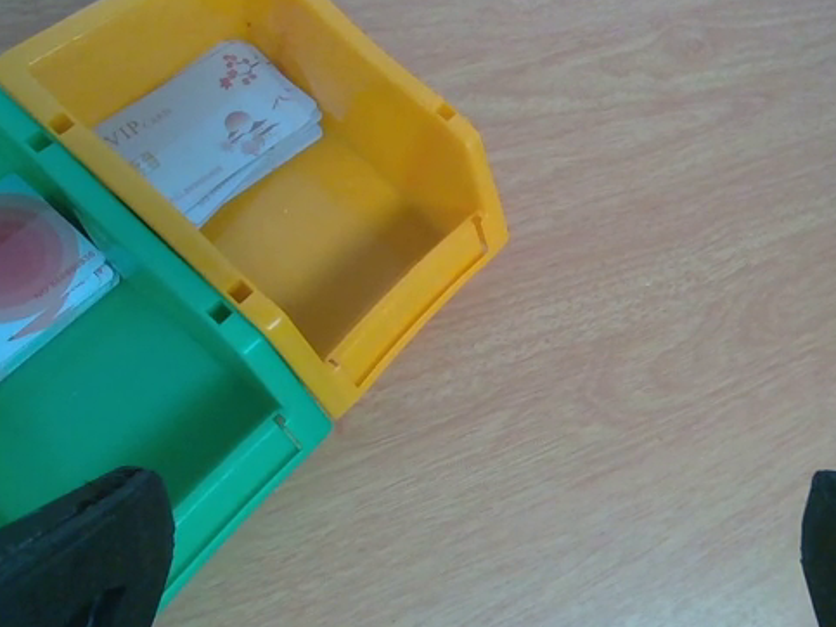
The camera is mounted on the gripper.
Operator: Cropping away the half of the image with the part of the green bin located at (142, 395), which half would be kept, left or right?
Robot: right
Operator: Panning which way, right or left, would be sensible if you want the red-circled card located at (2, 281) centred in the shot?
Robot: left
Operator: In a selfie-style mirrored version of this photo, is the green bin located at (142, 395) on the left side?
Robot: no
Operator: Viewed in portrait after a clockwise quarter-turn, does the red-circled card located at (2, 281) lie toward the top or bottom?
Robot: top
